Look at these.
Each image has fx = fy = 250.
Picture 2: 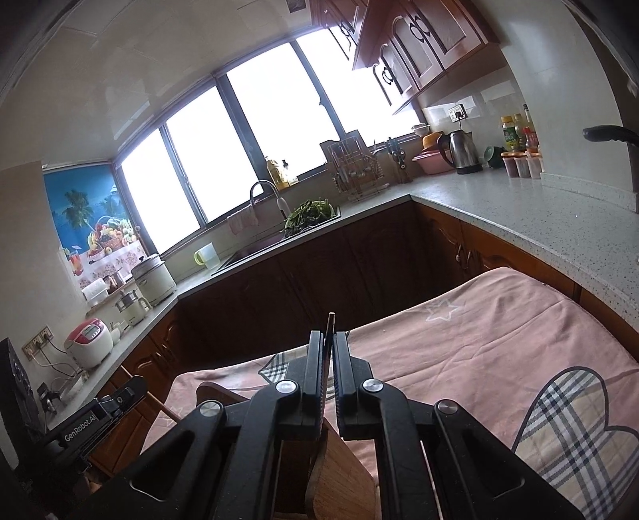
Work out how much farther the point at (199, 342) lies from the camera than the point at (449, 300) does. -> 0.96 m
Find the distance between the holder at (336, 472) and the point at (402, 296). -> 1.20 m
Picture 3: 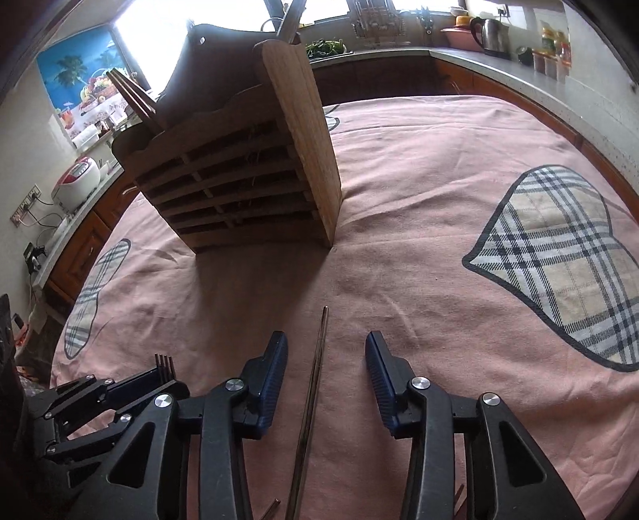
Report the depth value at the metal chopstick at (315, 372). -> 0.12 m
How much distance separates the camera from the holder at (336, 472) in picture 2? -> 0.12 m
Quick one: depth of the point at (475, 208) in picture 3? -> 0.16 m
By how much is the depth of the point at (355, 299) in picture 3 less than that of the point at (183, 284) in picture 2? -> 1.44 m
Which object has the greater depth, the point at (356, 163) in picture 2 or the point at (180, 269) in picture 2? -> the point at (180, 269) in picture 2
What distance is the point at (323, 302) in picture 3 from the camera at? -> 0.15 m
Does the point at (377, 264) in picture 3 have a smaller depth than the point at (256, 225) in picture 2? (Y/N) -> Y
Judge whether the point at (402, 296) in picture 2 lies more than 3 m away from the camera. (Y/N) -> N
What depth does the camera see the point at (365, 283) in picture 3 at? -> 0.15 m
